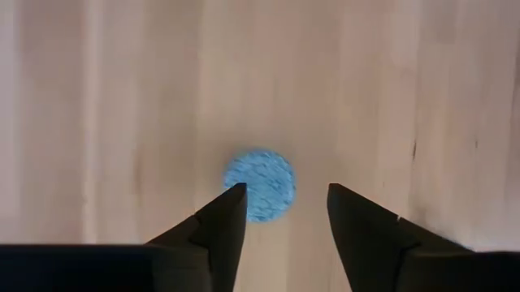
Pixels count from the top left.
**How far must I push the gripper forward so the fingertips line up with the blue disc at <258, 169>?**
10.2 cm

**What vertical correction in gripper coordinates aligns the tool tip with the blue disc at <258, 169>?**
3.4 cm down

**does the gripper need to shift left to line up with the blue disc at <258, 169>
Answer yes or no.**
yes

